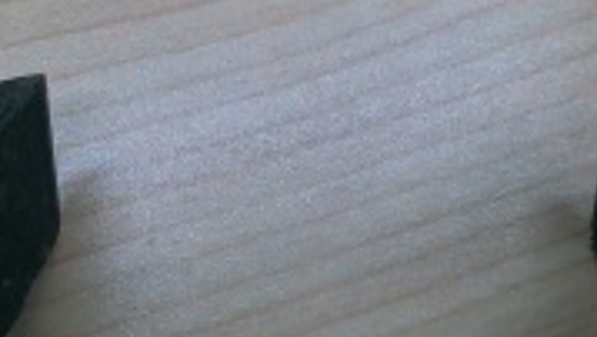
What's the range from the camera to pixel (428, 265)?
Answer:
That's 10.5 centimetres.
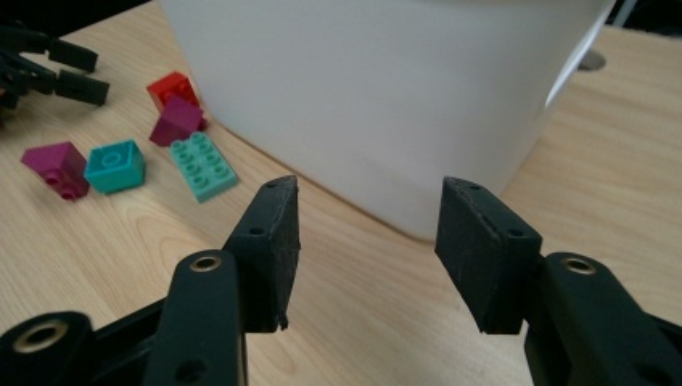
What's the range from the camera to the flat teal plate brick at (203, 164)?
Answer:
That's 26.3 centimetres.
